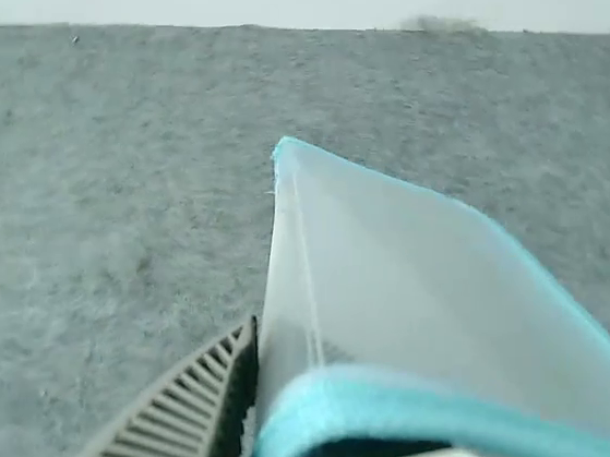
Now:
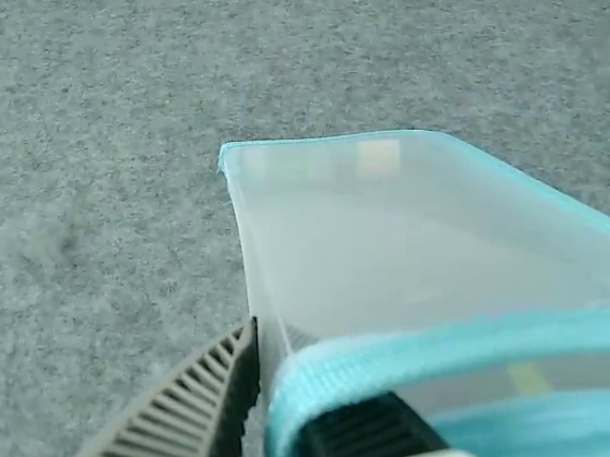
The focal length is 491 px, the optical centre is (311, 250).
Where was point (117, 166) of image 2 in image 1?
[190, 196]
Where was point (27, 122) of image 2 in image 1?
[112, 150]
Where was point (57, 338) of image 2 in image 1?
[129, 348]
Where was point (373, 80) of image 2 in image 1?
[429, 134]
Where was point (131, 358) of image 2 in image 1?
hidden
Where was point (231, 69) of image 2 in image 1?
[297, 114]
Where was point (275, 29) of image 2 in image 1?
[339, 81]
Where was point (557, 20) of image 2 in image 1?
[606, 89]
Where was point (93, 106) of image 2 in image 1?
[170, 140]
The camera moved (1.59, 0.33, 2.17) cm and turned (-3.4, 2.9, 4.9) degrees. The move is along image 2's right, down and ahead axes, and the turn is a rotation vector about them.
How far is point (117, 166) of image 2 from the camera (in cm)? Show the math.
Match in image 1: (190, 196)
Lens distortion: small
Corrected for the turn = (190, 196) rotated by (3.4, -2.9, -4.9) degrees = (157, 177)
Shift in x = 157 - 117 = 40 px
Pixels from centre = 157 - 311 = -154 px
Depth = (focal length * move right - pixels from centre * move ahead) / shift = (491 * 1.59 - (-154) * 2.17) / 40 = (780.69 - (-334.18)) / 40 = 1114.87 / 40 = 27.9 cm
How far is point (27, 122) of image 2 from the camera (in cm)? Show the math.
Match in image 1: (112, 150)
Lens distortion: small
Corrected for the turn = (112, 150) rotated by (3.4, -2.9, -4.9) degrees = (70, 136)
Shift in x = 70 - 27 = 43 px
Pixels from centre = 70 - 311 = -241 px
Depth = (focal length * move right - pixels from centre * move ahead) / shift = (491 * 1.59 - (-241) * 2.17) / 43 = (780.69 - (-522.97)) / 43 = 1303.66 / 43 = 30.3 cm
